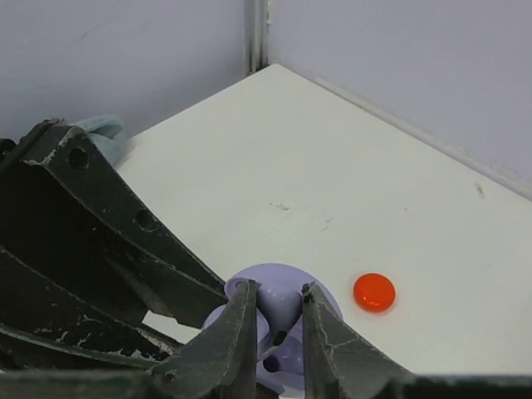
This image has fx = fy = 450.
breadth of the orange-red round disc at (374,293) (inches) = 2
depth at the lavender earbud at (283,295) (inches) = 6
